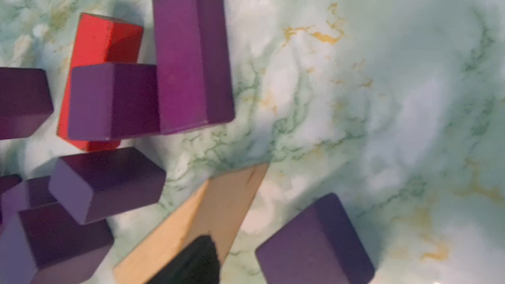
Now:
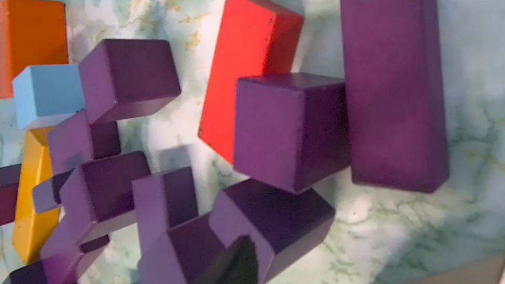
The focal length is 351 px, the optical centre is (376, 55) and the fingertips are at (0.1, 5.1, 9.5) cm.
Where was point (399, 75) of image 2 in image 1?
[187, 48]
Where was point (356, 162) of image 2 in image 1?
[161, 116]
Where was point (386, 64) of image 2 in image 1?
[179, 42]
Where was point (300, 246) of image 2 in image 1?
[125, 194]
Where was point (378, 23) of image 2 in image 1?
[174, 15]
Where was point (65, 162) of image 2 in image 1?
out of view
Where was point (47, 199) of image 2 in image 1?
out of view
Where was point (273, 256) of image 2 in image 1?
[93, 195]
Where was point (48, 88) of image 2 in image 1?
out of view
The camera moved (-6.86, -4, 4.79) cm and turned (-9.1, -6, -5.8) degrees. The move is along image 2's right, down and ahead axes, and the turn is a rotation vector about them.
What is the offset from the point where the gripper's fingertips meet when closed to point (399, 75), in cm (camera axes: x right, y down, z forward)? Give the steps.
Same point in image 1: (187, 48)
Lens distortion: small
Without the rotation = (187, 48) rotated by (9.1, 6, 5.8) degrees = (233, -24)
Disparity in x = 233 - 399 = -166 px
Pixels from centre = 233 - 376 = -143 px
Depth = (focal length × move right - pixels from centre × move ahead) / disparity = (351 × (-6.86) - (-143) × 4.79) / (-166) = (-2407.86 - (-684.97)) / (-166) = -1722.89 / (-166) = 10.4 cm
Right of the camera = (x - centre x) × depth / focal length = (399 - 376) × 10.4 / 351 = 0.7 cm
Down from the camera = (y - centre y) × depth / focal length = (75 - 55) × 10.4 / 351 = 0.6 cm
From the fingertips = (right, down, depth) - fingertips = (0.7, 0.6, 10.4) - (0.1, 5.1, 9.5) = (0.6, -4.5, 0.9) cm
Between the fingers? no
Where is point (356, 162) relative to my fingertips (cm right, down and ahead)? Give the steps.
Same point in image 1: (161, 116)
Lens distortion: small
Without the rotation = (161, 116) rotated by (9.1, 6, 5.8) degrees = (208, 39)
Disparity in x = 208 - 356 = -148 px
Pixels from centre = 208 - 376 = -168 px
Depth = (focal length × move right - pixels from centre × move ahead) / disparity = (351 × (-6.86) - (-168) × 4.79) / (-148) = (-2407.86 - (-804.72)) / (-148) = -1603.14 / (-148) = 10.8 cm
Right of the camera ≈ -0.6 cm
Down from the camera ≈ 3.1 cm
From the fingertips = (right, down, depth) - fingertips = (-0.6, 3.1, 10.8) - (0.1, 5.1, 9.5) = (-0.7, -2.0, 1.3) cm
Between the fingers? no
